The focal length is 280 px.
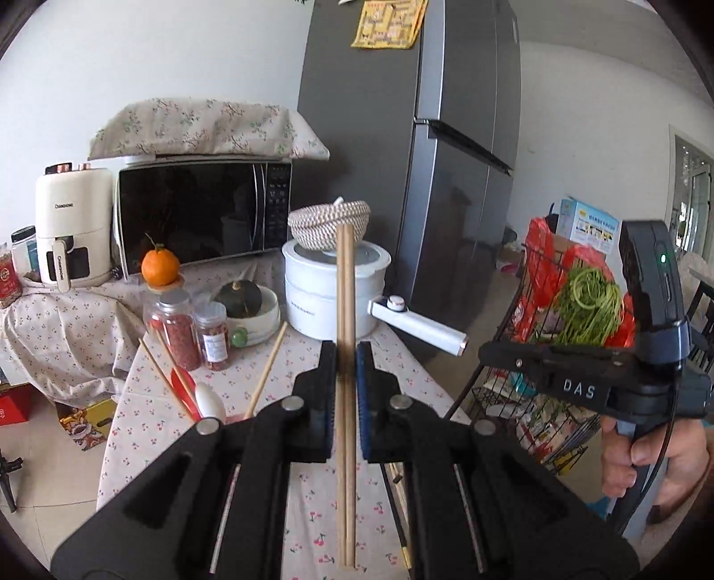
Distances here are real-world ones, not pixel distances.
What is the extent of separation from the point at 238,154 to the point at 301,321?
42.1cm

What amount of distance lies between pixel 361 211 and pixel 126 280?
23.09 inches

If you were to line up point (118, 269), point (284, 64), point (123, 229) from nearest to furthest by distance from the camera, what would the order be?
point (123, 229) < point (118, 269) < point (284, 64)

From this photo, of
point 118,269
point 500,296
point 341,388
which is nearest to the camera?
point 341,388

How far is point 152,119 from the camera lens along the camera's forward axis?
1.256 ft

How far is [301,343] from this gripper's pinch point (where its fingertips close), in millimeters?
464

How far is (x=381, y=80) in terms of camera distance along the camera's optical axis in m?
0.614

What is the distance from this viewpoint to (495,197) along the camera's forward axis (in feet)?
3.161

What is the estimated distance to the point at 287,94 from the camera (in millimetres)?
865

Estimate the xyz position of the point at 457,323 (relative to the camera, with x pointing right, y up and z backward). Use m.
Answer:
(0.481, -0.185, -1.102)

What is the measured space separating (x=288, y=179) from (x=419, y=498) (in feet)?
2.418

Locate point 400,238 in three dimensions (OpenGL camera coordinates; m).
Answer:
(0.143, 0.110, -0.699)

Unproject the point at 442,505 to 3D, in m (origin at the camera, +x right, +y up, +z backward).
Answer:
(0.021, -0.048, -0.041)

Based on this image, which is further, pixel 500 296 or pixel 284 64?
pixel 500 296

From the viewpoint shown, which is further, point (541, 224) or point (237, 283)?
point (237, 283)

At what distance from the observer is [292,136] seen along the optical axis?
0.621 metres

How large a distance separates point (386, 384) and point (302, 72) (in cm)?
114.9

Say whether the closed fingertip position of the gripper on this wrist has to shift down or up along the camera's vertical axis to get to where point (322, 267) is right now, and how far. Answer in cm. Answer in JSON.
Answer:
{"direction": "up", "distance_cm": 5.9}

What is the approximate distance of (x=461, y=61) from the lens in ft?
1.699

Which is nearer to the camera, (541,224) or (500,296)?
(541,224)

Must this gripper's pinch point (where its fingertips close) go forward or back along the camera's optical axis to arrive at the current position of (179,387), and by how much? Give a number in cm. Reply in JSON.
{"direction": "forward", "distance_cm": 10.6}

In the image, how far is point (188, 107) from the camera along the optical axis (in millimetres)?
428

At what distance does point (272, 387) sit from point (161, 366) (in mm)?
228

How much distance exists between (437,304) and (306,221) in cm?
53.2

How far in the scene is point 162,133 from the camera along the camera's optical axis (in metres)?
0.410

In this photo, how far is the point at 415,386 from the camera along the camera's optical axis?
0.484 metres

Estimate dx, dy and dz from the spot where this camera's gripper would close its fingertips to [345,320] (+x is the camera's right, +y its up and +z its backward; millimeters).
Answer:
(0, 16, -1)
